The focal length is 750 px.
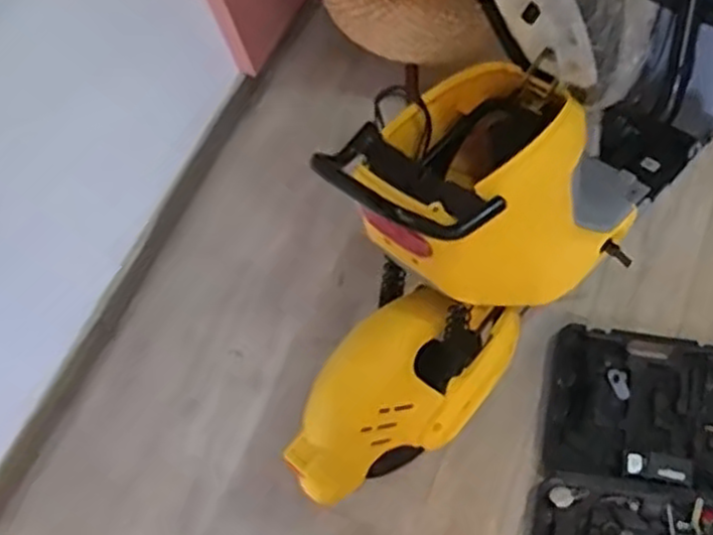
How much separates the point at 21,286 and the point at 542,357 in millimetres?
1016

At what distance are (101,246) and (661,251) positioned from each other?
1.21 m

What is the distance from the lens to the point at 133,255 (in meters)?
1.72

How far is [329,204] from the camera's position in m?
1.75

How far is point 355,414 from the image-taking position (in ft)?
4.17

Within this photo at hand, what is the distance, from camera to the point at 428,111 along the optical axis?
4.093ft

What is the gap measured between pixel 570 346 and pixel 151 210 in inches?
37.26

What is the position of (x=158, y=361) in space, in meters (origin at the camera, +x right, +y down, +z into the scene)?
(-0.404, 0.204, 1.677)

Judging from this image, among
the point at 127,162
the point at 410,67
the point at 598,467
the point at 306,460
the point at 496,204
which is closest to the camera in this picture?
the point at 496,204

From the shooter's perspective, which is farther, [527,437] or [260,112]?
[260,112]

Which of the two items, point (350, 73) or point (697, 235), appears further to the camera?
point (350, 73)

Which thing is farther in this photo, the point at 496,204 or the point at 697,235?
the point at 697,235

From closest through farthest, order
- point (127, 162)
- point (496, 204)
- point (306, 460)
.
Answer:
point (496, 204) < point (306, 460) < point (127, 162)

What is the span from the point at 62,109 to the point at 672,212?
1269 millimetres

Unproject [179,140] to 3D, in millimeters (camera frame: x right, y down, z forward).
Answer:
(-354, -260, 1692)

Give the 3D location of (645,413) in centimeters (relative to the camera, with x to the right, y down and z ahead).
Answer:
(60.5, 30.6, 147.1)

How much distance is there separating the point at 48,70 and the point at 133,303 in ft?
1.73

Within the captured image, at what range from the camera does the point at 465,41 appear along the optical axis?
5.440 feet

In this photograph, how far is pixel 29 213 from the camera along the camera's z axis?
4.817ft

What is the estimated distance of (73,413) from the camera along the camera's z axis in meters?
1.65

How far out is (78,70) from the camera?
142.4 centimetres

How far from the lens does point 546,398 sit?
1.55 m

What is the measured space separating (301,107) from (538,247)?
2.772 ft
